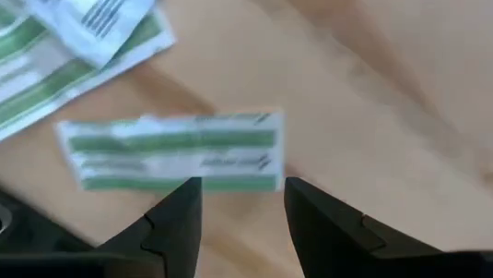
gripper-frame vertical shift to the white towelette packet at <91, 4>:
6.2 centimetres up
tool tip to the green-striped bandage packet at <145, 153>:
4.5 centimetres
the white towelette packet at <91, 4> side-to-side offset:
5.4 centimetres left
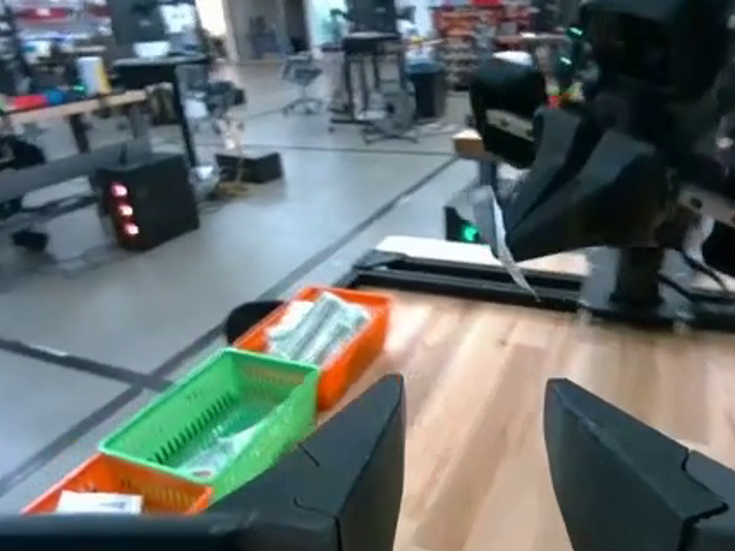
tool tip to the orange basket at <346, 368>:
44.5 centimetres
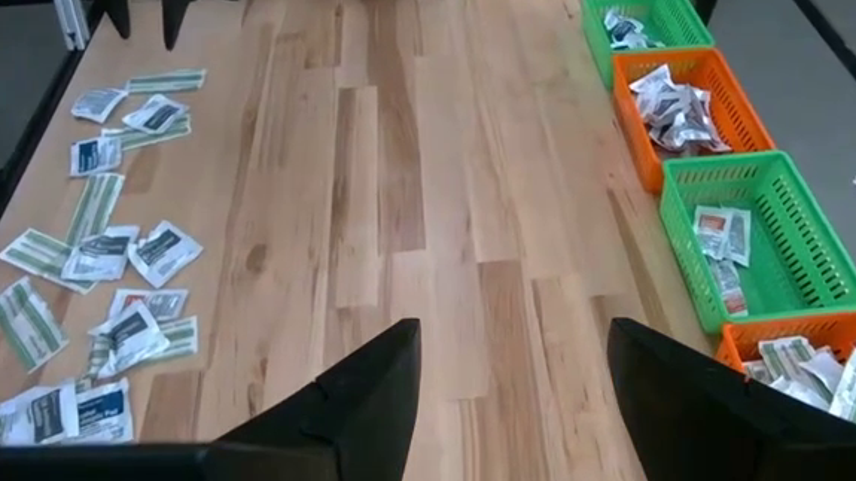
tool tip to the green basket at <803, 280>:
38.6 centimetres
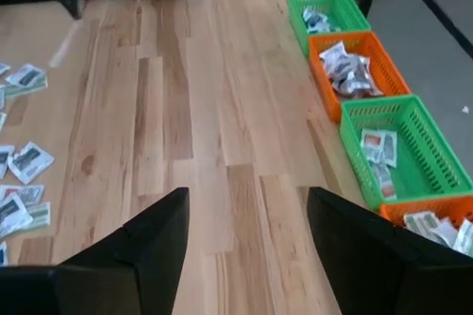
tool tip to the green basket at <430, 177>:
38.7 centimetres
